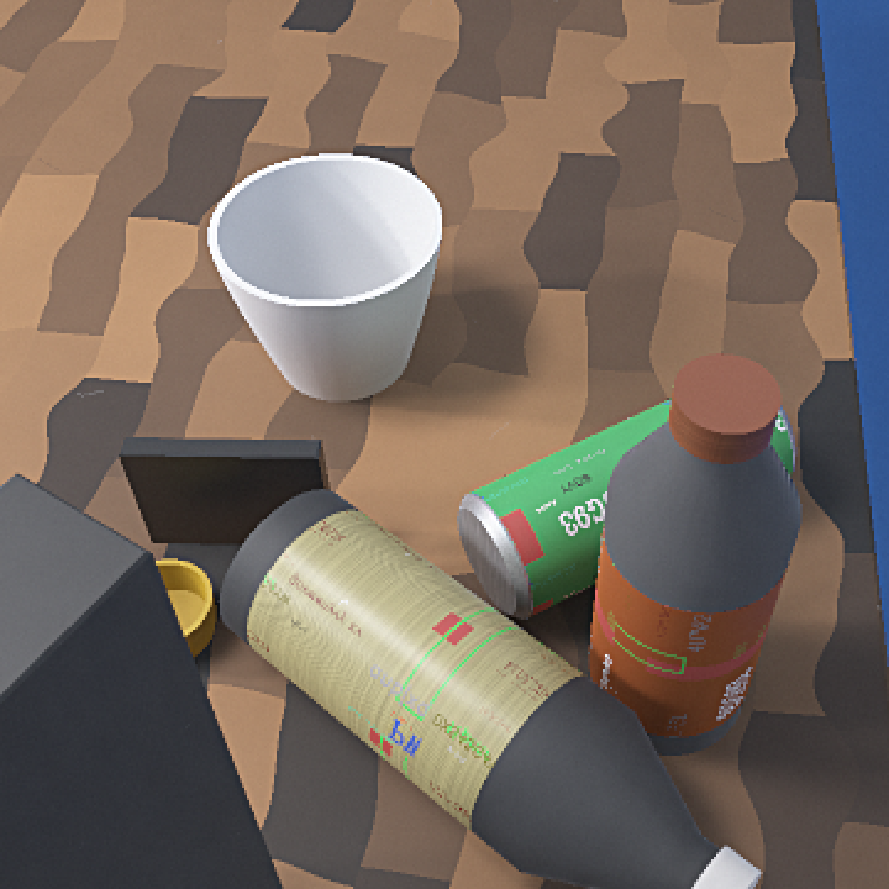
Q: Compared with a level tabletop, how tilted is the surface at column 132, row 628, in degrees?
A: 90
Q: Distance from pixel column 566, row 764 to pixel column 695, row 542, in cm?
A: 8.3
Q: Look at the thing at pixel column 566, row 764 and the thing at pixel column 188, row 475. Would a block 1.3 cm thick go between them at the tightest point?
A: No
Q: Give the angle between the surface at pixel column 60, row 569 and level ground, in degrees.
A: 0
